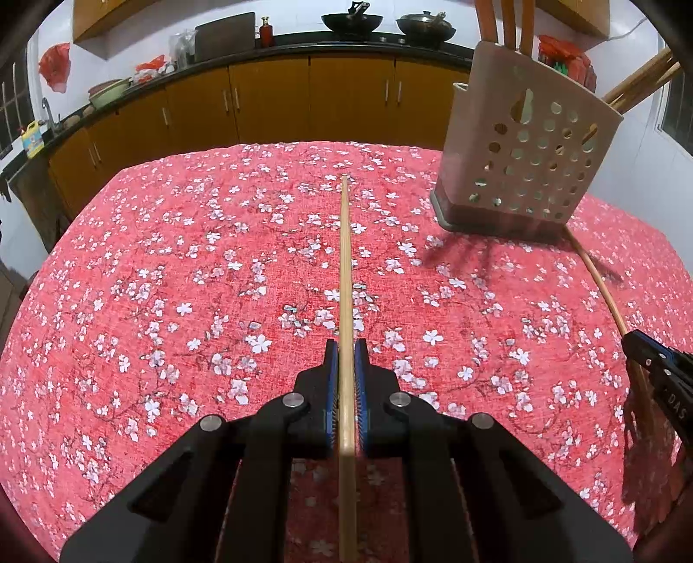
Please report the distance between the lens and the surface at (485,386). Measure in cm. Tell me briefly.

About 11.7 centimeters.

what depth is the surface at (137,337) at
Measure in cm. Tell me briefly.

Somewhere near 12.7 centimeters.

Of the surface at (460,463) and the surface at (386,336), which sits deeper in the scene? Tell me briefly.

The surface at (386,336), by depth.

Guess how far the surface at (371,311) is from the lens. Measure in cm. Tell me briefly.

Around 14.6 centimeters.

